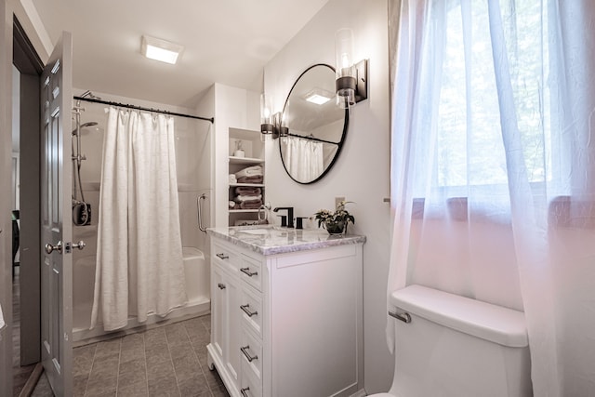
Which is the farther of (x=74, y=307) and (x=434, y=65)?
(x=74, y=307)

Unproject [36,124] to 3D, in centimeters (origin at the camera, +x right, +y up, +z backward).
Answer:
(-187, 53, -183)

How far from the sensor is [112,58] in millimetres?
2240

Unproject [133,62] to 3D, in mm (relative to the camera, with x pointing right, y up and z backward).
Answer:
(-1485, 1228, -2311)

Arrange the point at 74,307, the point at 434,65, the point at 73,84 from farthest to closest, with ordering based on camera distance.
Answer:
the point at 73,84
the point at 74,307
the point at 434,65

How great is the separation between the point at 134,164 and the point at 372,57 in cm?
228

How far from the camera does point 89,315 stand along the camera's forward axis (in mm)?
2285

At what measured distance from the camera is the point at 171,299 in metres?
2.51

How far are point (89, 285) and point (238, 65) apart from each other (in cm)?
249

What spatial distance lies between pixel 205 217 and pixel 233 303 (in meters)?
1.75

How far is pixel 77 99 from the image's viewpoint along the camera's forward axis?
6.95 feet

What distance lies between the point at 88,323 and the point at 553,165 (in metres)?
3.21

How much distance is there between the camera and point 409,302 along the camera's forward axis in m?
0.92

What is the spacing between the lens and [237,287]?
1371 mm

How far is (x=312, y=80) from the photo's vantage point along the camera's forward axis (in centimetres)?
181

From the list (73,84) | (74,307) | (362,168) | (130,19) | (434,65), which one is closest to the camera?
(434,65)

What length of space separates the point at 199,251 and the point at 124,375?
1.49 metres

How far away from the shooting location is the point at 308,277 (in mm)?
1207

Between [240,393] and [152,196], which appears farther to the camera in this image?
[152,196]

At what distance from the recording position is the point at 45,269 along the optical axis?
1705mm

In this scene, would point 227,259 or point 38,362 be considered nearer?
point 227,259

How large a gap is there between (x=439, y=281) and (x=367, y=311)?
1.63 ft

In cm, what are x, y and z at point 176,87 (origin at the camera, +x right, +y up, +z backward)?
(-135, 123, -284)
